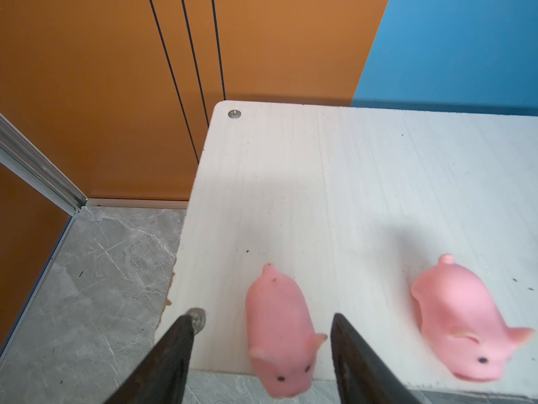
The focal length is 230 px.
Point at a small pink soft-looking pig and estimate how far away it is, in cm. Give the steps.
Pixel: (467, 333)
Endpoints: (435, 353), (490, 295)
Span in pixels = √((490 - 435)² + (353 - 295)²) = 80 px
True span ≈ 3.5 cm
Depth = focal length · true span / span in pixels = 230 · 3.5 / 80 = 10.1 cm
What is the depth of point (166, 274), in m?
0.47
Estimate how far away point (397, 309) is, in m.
0.12
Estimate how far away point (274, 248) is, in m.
0.14
